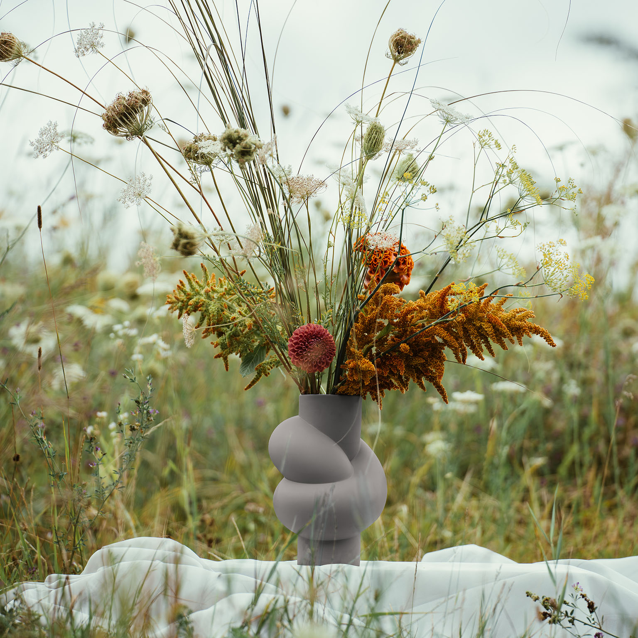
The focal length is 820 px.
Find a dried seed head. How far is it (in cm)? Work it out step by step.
Location: (129, 115)
Edge pixels: (108, 131), (150, 97)
Size in the image = sqrt((150 - 108)^2 + (131 - 97)^2) = 54 px
Actual size ≈ 7.3 cm
Distance = focal length * actual size / size in the image = 820 * 7.3 / 54 = 110.9 cm
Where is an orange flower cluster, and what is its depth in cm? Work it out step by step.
Location: (428, 342)
Edge pixels: (346, 358), (532, 312)
Size in the image = sqrt((532 - 346)^2 + (358 - 312)^2) = 192 px
Actual size ≈ 26.8 cm
Distance = focal length * actual size / size in the image = 820 * 26.8 / 192 = 114.5 cm
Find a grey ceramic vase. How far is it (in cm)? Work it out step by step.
Location: (327, 478)
Edge pixels: (320, 394), (333, 563)
Size in the image = sqrt((333 - 320)^2 + (563 - 394)^2) = 169 px
Actual size ≈ 24.4 cm
Distance = focal length * actual size / size in the image = 820 * 24.4 / 169 = 118.4 cm
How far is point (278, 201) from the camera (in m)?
1.20
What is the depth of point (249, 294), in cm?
118.0
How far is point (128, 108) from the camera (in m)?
1.09
